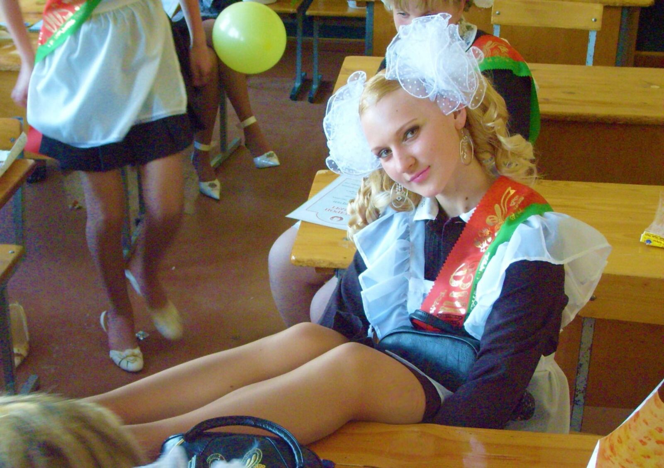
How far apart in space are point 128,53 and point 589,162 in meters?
1.65

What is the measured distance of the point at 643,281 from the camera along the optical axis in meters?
1.38

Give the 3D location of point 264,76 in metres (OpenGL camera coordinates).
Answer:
(-0.51, 1.19, -5.11)

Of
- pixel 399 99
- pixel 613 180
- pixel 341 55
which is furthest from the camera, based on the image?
pixel 341 55

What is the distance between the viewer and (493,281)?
48.7 inches

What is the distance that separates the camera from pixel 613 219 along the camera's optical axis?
1.60 metres

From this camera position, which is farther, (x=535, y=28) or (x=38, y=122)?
(x=535, y=28)

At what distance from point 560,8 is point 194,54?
151 centimetres

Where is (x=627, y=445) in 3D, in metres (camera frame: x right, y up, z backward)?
(0.24, -0.17, -0.55)

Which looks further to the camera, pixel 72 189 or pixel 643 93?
pixel 72 189

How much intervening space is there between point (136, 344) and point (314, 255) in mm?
1072

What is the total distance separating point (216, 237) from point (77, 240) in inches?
24.7

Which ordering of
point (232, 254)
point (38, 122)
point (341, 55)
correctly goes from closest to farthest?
1. point (38, 122)
2. point (232, 254)
3. point (341, 55)

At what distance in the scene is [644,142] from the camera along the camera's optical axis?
2316mm

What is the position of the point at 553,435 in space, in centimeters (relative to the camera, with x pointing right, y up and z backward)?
(33, -30, -100)

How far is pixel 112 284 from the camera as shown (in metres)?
2.21

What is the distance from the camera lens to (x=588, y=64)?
290cm

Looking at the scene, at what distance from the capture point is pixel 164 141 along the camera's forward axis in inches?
83.7

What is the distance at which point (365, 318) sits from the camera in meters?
1.49

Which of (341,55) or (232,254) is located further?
(341,55)

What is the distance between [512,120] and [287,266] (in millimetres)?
758

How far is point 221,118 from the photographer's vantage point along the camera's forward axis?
370cm

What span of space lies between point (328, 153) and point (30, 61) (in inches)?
79.2
